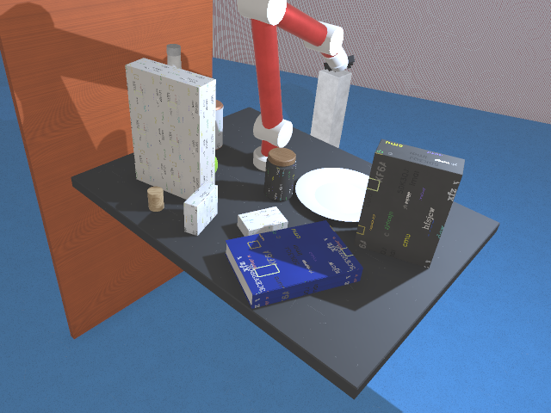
In the depth comparison of the plate located at (333, 193) and the box located at (407, 201), the closer one is the box.
The distance from the camera to the spot at (342, 205) is 115.1 centimetres.
The distance separating the box located at (407, 201) and the spot at (315, 190) is roughly 29.8 centimetres.
From where the picture was taken, the spot at (178, 154) is about 106.3 centimetres away.
Of the spot at (322, 271) and the cylinder located at (155, 199), the shallower in depth is the spot at (322, 271).
The spot at (61, 382) lies at roughly 154.6 centimetres from the camera.
